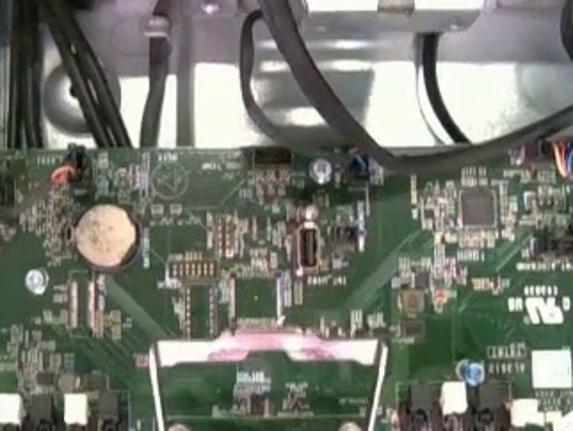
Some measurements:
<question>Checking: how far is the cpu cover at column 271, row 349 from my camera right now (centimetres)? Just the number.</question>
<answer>22.8</answer>
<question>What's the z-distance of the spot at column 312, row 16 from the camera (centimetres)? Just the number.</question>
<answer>16.4</answer>
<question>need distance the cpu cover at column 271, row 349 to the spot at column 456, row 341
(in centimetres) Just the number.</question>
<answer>6.1</answer>
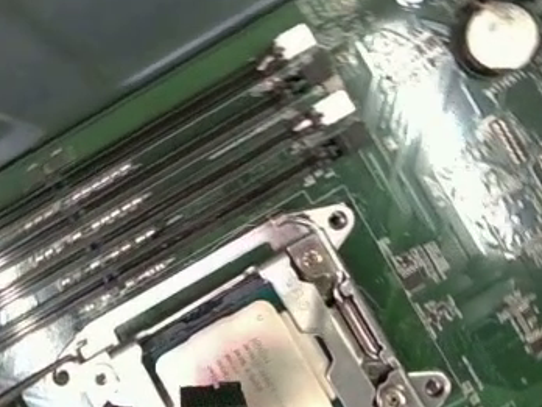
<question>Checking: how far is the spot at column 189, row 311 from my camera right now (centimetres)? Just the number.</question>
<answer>18.0</answer>
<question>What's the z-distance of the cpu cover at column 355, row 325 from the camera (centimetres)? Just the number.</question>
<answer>18.2</answer>
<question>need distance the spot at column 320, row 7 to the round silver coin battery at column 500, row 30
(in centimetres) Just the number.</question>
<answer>5.1</answer>
